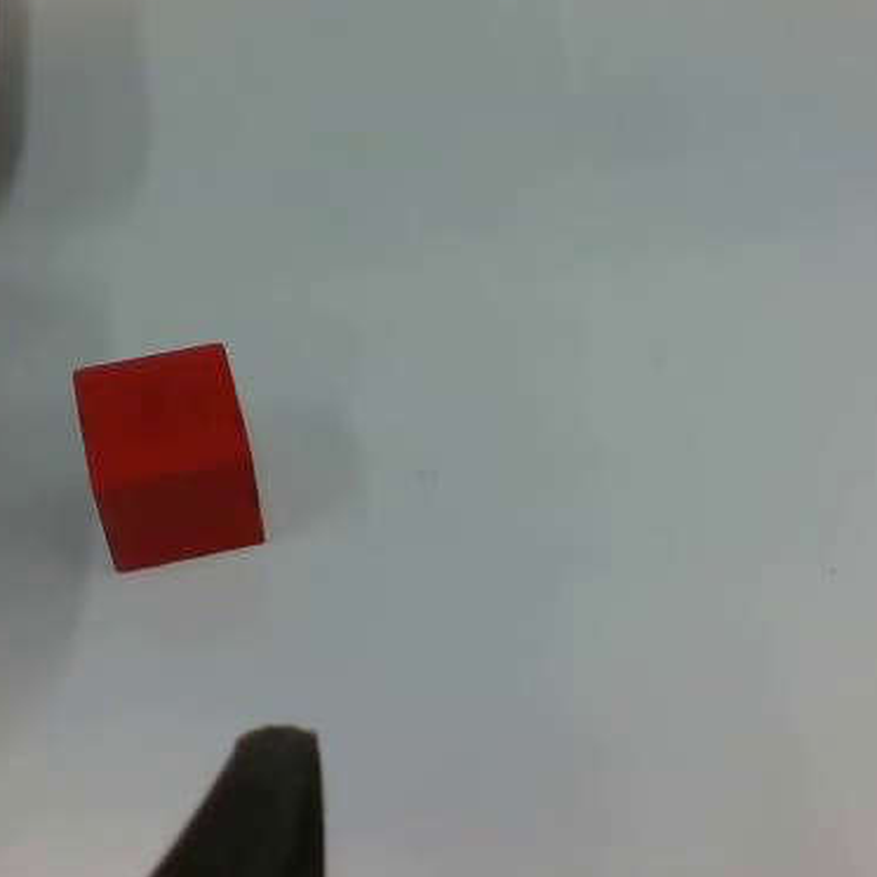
**Question:** Wider than 0.02 m? I mean the red cube at <170, 454>.
**Answer:** Yes

**Question:** How far back from the lens is the red cube at <170, 454>? Use a full sentence.
**Answer:** The red cube at <170, 454> is at a depth of 0.433 m.

